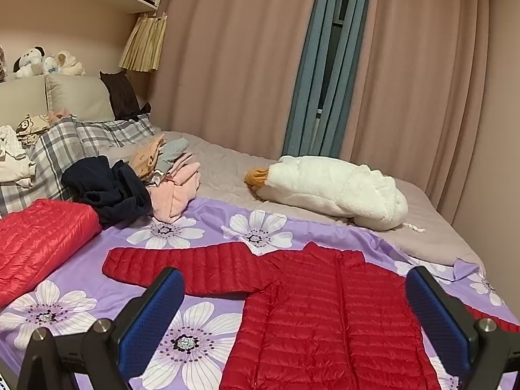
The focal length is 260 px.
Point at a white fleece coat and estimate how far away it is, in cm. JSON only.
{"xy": [332, 188], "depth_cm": 87.7}
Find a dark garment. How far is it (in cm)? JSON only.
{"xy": [108, 192], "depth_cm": 64.7}
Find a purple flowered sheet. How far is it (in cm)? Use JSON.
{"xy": [194, 347], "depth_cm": 37.6}
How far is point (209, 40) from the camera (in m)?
1.378
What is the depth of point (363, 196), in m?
0.864
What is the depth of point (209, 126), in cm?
156.6
